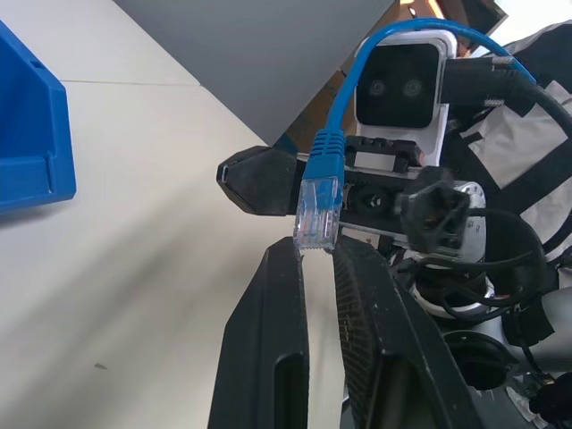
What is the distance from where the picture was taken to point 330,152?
0.373 ft

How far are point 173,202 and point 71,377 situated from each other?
0.184 m

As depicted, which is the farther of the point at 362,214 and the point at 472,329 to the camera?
the point at 472,329

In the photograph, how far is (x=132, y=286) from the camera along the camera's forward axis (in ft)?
0.784

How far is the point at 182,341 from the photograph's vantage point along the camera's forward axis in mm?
235

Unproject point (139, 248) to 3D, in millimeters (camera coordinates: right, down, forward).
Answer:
(-110, 25, 266)

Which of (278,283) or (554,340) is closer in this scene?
(278,283)

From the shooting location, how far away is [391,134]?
17.9cm

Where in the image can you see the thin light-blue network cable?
(325, 152)

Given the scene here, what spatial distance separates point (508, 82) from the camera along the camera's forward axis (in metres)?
0.159

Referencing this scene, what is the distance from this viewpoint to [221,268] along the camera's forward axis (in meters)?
0.314

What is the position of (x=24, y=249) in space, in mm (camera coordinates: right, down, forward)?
(-154, 20, 204)

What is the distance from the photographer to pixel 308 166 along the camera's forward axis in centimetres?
11.0

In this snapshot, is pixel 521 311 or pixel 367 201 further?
pixel 521 311

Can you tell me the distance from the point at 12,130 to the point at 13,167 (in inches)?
1.71

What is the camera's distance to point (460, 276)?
0.285 meters

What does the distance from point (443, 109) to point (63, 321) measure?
0.749 ft

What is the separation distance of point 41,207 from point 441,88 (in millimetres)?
251
